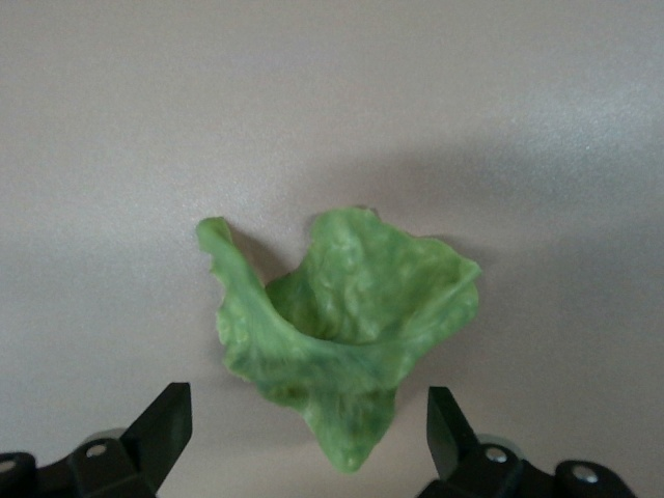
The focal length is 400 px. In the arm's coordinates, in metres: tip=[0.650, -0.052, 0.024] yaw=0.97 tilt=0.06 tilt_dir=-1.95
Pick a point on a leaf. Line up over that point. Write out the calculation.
Leaf: at (342, 342)
Where the gripper would land: (311, 398)
Gap right in the picture ~ 0.014 m
Gap up in the picture ~ 0.025 m
Picture right, in the arm's axes = (cos(yaw), sin(yaw)) = (cos(0.97), sin(0.97)) = (0.565, 0.825)
Picture up, in the arm's axes = (-sin(yaw), cos(yaw)) = (-0.825, 0.565)
Move = gap right * picture right + gap up * picture up = 0.014 * (0.565, 0.825) + 0.025 * (-0.825, 0.565) = (-0.013, 0.026) m
Target = tip + move = (0.650, -0.052) + (-0.013, 0.026) = (0.637, -0.026) m
Length of the move = sqrt((-0.013)**2 + 0.026**2) = 0.029 m
Lined up already (within 0.02 m)? 0.029 >= 0.02, so no
